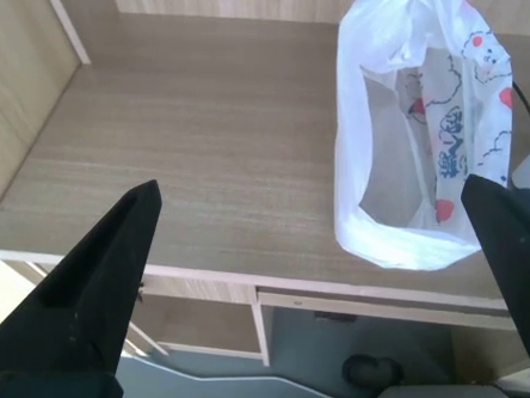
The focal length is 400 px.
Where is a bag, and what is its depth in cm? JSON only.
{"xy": [423, 59], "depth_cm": 54.0}
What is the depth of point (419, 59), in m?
0.541
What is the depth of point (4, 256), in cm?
45.8
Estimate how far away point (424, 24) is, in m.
0.517
